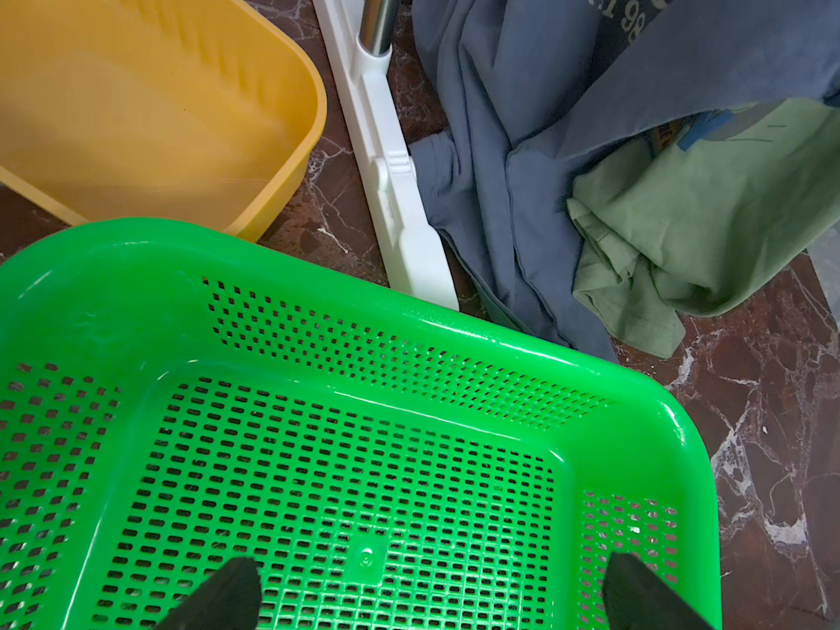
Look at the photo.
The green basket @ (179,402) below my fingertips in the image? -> no
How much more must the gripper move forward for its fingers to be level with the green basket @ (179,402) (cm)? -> 13.9 centimeters
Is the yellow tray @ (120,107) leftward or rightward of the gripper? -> left
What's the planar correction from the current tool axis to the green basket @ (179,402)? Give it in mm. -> 152 millimeters left, then 45 millimeters down
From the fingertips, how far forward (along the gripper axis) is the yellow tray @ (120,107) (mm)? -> 244 millimeters
